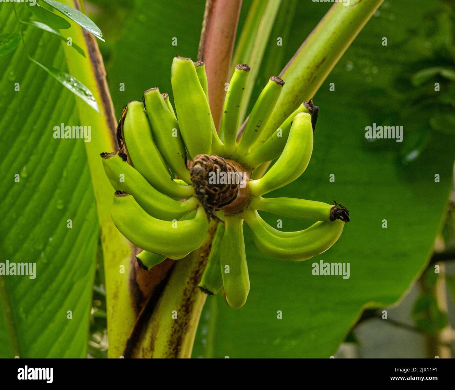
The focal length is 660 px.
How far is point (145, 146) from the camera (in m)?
0.672
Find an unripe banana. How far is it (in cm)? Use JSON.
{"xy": [191, 107], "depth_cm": 66.8}
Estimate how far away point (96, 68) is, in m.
0.839
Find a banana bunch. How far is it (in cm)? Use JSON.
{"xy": [214, 178], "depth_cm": 64.9}
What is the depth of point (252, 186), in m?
0.686
